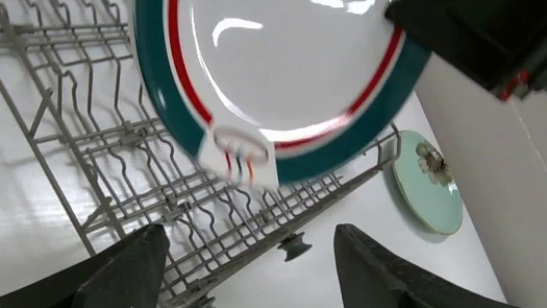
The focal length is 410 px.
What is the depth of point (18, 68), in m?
0.358
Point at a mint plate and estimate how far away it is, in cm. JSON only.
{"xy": [428, 186], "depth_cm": 73.1}
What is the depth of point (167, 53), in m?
0.190
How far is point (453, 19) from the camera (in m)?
0.249
